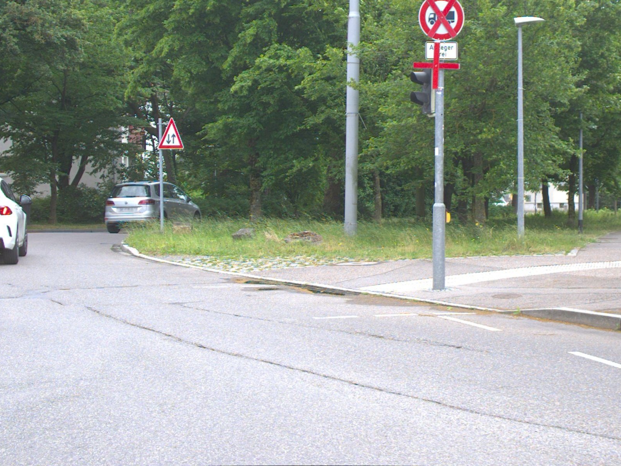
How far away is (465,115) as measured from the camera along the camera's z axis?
2475 centimetres

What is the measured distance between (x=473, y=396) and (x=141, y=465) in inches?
121

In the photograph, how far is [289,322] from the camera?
13.9 m

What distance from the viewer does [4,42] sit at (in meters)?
40.9

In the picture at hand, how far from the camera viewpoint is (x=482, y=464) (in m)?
6.96

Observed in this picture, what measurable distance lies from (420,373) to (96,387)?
2549mm

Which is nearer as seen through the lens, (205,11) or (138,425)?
(138,425)

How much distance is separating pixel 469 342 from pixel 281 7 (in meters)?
18.7

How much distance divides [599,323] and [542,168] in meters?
12.5

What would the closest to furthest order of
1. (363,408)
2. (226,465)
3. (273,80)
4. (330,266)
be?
(226,465)
(363,408)
(330,266)
(273,80)

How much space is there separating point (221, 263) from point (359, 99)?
5.66 meters

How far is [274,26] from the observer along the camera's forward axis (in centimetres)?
2990

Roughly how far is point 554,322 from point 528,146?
1172 cm

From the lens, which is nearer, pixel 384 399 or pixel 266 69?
pixel 384 399

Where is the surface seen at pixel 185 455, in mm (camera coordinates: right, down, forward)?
(-673, 1190, 7171)

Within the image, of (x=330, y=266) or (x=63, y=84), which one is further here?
(x=63, y=84)

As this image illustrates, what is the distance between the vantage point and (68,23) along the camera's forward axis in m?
42.6

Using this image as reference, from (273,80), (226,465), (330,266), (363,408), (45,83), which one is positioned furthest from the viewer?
(45,83)

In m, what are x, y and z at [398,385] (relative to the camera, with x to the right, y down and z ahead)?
(0.64, 1.11, 9.72)

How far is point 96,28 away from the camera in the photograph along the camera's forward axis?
1722 inches

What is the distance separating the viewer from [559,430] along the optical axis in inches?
315

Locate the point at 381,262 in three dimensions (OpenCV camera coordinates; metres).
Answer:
(1.14, 0.47, 21.34)

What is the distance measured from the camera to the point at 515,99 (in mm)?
26384
